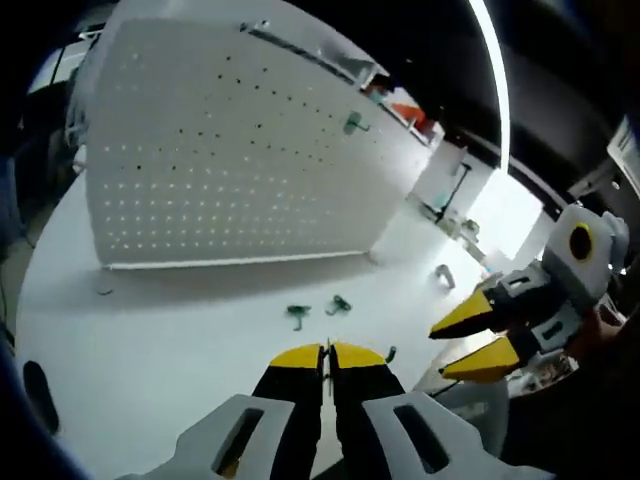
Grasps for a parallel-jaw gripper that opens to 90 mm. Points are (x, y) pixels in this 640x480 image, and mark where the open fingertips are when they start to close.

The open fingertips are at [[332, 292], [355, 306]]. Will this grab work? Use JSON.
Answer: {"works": false, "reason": "misses"}

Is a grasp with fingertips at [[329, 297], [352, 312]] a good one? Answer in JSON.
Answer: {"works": true}

